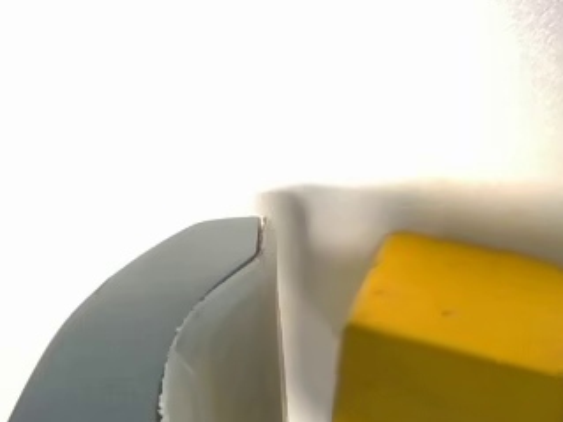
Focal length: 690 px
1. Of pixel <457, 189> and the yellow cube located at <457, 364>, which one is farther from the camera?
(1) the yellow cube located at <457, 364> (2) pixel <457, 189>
2
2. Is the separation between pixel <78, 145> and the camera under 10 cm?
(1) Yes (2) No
2
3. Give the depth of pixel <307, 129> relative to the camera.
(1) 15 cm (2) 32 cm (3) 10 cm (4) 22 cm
1
